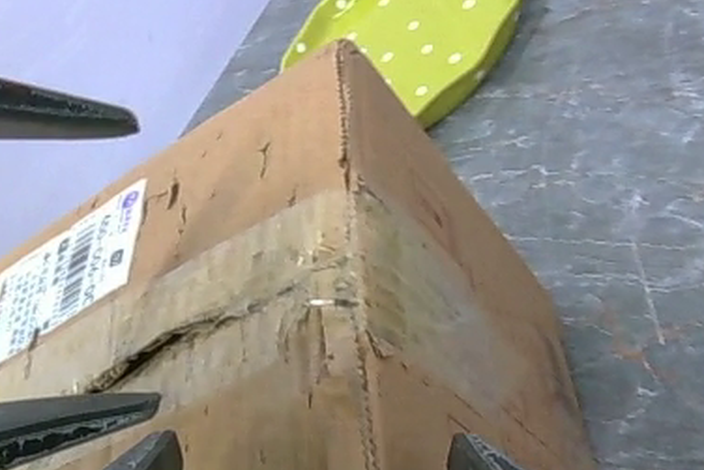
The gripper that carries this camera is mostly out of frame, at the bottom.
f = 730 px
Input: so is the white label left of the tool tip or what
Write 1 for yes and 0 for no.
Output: 1
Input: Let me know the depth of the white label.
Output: ~25.5cm
